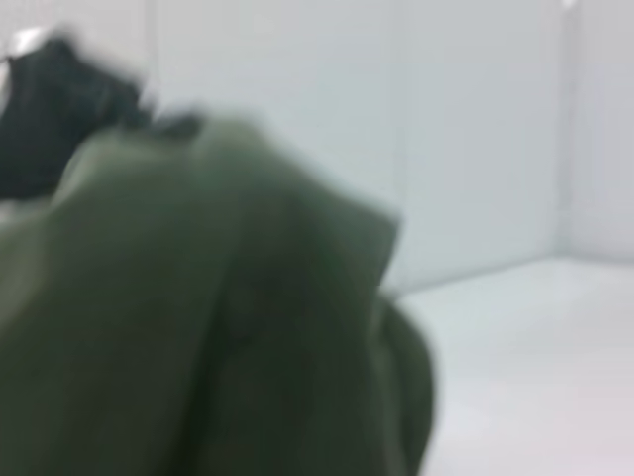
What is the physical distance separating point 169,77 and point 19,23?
0.17 metres

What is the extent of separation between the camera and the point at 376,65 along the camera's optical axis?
884 millimetres

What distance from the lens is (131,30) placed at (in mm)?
694

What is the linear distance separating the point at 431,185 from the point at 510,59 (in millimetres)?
267

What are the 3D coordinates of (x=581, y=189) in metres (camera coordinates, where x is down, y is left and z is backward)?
(-0.091, -0.467, -1.095)

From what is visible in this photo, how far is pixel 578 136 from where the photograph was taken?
1088 millimetres

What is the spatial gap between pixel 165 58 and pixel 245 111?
0.384ft

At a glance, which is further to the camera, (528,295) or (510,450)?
(528,295)

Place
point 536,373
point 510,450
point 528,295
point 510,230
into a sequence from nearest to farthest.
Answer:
point 510,450
point 536,373
point 528,295
point 510,230

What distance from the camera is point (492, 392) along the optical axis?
568mm

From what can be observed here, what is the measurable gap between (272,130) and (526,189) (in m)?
0.52

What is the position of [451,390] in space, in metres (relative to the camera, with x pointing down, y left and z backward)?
(0.144, -0.123, -0.578)

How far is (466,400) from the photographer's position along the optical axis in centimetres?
55.4

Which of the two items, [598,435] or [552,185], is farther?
[552,185]

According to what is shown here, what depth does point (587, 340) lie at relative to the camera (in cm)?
69.6

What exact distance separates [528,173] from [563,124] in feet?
0.39

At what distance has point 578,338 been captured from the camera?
27.65 inches

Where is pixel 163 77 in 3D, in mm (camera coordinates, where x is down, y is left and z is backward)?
(-194, 189, -720)

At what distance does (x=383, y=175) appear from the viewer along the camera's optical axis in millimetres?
916

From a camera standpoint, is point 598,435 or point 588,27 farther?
point 588,27

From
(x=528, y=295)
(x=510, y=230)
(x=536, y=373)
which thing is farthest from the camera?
(x=510, y=230)

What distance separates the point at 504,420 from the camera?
19.92 inches

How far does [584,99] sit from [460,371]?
66.9 cm
